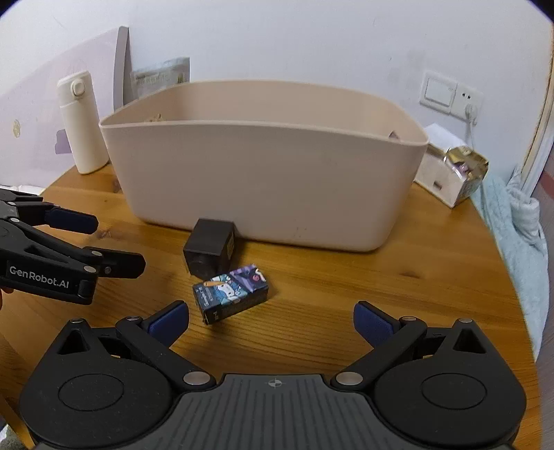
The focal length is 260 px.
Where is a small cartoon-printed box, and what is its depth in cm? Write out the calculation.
Position in the image: (228, 294)
Edge pixels: (198, 306), (265, 279)
Apparent size = √((265 - 198)² + (306 - 279)²) = 72 px
True size ≈ 5.1 cm
Distance from the camera = focal length × true size / apparent size = 260 × 5.1 / 72 = 18.4 cm
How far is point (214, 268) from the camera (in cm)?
19.7
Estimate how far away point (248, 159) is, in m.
0.17
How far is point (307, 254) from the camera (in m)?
0.23
